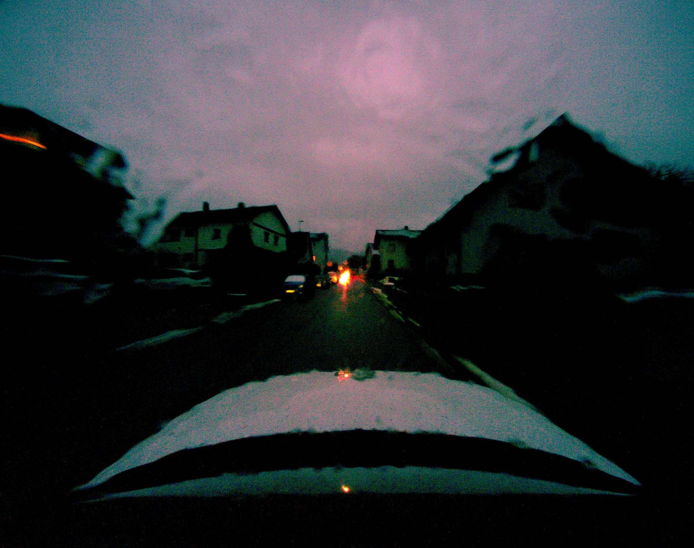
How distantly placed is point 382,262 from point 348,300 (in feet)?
104

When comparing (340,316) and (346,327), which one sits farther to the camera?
(340,316)

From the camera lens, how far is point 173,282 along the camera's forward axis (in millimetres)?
12956

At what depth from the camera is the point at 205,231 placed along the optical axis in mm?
27873

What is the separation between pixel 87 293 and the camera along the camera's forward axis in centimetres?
791

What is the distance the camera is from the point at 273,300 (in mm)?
15193

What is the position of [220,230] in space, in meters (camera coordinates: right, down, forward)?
(-13.88, -4.40, 27.36)

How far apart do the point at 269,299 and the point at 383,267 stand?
3199 cm

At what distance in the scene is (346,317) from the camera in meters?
9.00

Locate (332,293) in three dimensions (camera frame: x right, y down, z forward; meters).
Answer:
(-1.46, 1.60, 20.05)

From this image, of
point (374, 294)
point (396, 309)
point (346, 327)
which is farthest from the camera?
point (374, 294)

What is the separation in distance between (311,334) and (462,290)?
19.9ft

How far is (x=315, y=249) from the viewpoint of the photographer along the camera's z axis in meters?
54.7

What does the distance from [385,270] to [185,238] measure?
84.4ft

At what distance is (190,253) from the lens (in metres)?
28.4

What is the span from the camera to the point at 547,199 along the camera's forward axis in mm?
14322

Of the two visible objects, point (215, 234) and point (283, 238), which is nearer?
point (215, 234)

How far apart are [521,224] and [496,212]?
1.48 m

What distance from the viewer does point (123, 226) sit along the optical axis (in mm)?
15527

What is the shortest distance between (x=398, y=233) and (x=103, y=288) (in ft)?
135

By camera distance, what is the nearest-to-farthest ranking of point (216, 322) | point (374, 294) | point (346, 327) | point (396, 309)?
point (346, 327), point (216, 322), point (396, 309), point (374, 294)

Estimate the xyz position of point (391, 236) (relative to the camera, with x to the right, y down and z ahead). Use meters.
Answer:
(6.89, -6.32, 45.63)
